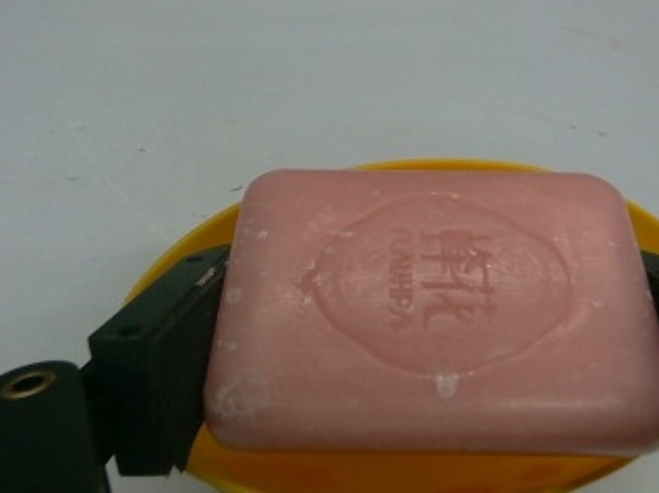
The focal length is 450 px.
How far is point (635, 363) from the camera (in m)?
0.064
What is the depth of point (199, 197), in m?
0.169
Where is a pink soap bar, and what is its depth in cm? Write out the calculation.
Pixel: (438, 326)
Edge pixels: (219, 308), (652, 315)
Size in the image = sqrt((652 - 219)^2 + (315 - 308)^2) = 433 px
Actual size ≈ 6.6 cm
Depth = focal length * actual size / size in the image = 450 * 6.6 / 433 = 6.9 cm
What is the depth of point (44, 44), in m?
0.207
